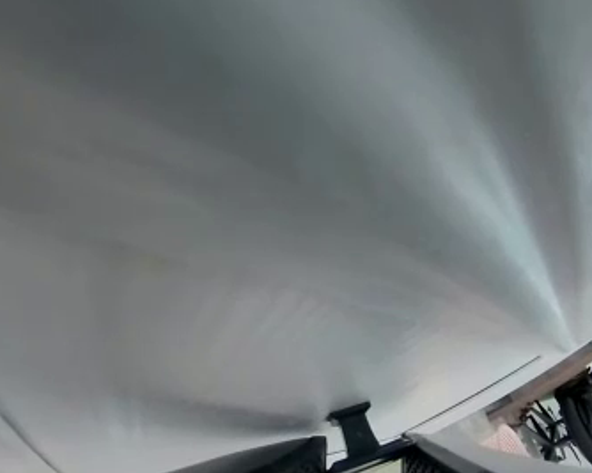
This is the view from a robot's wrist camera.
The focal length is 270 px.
1. Work out how far the point at (576,397) is from the camera's viewpoint. [cm] Tell me briefly.
Somewhere near 88.4 centimeters.
2. The point at (518,403) is less than 40 centimeters from camera, true?
No
3. Find the real distance, not the image one, between the point at (585,429) and the point at (576,397). [cm] Tell me briefly.
It comes to 22.1 centimeters.
4. What depth would a depth sensor at the camera report for the point at (585,429), in cm? Tell me briefly.
Maybe 72.8 centimeters.
